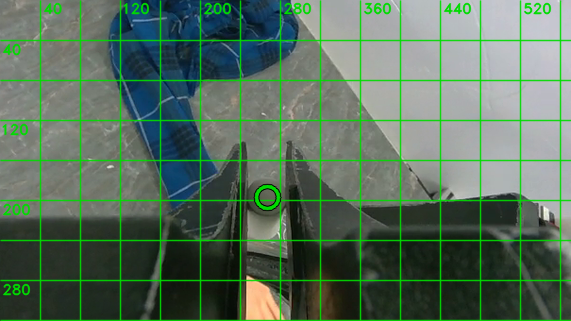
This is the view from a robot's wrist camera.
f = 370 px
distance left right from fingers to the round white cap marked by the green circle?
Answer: Roughly 1 millimetre left.
